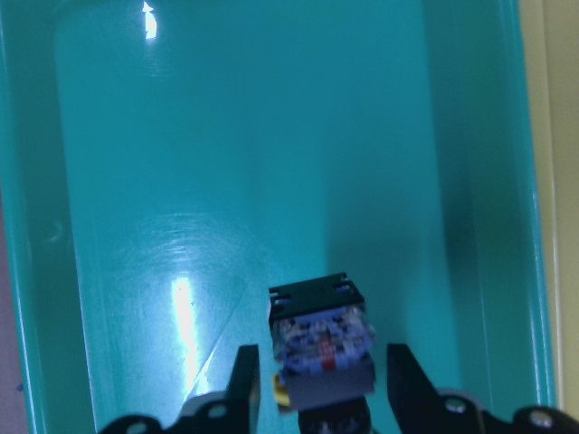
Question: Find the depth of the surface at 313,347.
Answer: 145 millimeters

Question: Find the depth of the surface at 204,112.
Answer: 218 millimeters

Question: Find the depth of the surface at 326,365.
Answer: 143 millimeters

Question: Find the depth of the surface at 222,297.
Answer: 220 millimeters

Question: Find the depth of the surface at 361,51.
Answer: 211 millimeters

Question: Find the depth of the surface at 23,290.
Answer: 206 millimeters

